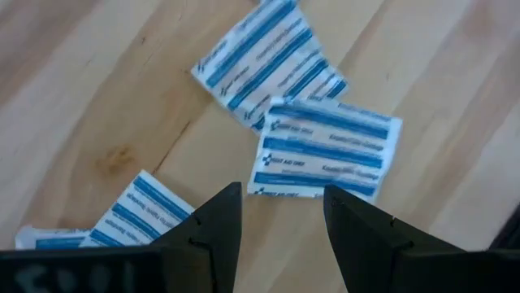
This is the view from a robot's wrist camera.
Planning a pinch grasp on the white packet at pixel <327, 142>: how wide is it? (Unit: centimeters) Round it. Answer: Looks like 5 cm.
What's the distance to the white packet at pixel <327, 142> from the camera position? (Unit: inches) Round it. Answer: About 6 in from the camera.
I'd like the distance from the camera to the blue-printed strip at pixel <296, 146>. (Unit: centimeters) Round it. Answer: It's about 14 cm away.
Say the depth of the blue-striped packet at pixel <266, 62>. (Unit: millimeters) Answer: Roughly 131 mm.
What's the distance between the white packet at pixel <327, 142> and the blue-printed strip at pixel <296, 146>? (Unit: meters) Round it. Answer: About 0.02 m apart.
